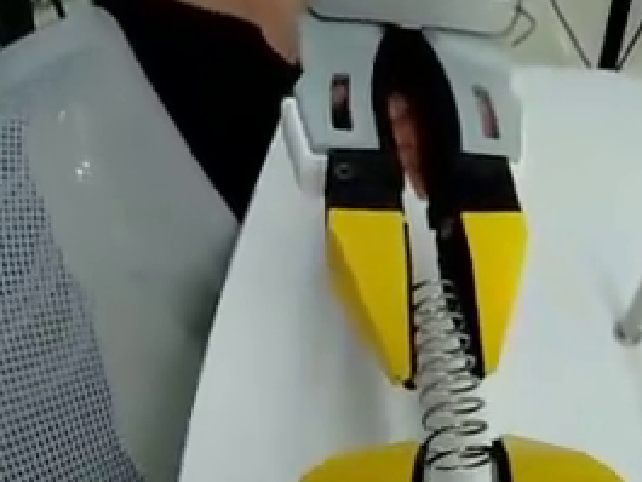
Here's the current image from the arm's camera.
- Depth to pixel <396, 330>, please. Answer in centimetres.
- 13 centimetres.
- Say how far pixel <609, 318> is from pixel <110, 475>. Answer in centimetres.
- 27 centimetres.
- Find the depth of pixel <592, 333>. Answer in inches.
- 10 inches.
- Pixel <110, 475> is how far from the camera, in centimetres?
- 21 centimetres.
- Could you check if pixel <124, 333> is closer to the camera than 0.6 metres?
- Yep.
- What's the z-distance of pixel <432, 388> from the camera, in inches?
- 5 inches.
